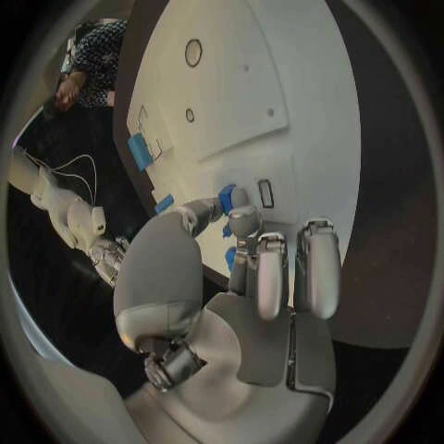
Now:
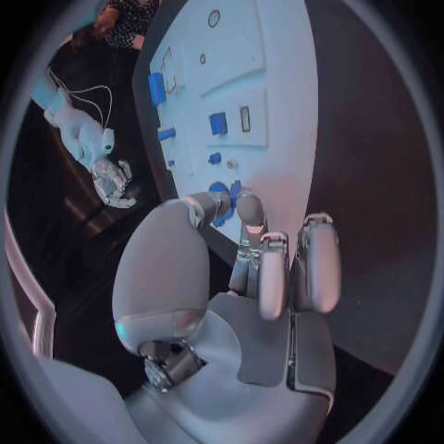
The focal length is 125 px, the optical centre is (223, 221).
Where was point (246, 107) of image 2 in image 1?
[266, 181]
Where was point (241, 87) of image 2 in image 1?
[255, 153]
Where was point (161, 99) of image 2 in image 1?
[148, 163]
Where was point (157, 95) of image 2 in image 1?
[143, 159]
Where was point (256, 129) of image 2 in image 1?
[282, 205]
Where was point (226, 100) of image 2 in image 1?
[235, 170]
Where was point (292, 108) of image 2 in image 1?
[327, 178]
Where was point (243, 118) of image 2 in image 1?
[263, 193]
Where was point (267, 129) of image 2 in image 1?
[296, 203]
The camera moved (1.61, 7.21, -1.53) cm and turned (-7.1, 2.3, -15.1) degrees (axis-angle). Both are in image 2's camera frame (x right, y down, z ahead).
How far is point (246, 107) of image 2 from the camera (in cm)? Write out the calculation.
In image 1: (266, 181)
Lens distortion: too large to triangulate
Estimated depth ≈ 11.8 cm
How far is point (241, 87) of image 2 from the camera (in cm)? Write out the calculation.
In image 1: (255, 153)
Lens distortion: too large to triangulate
Estimated depth ≈ 11.1 cm
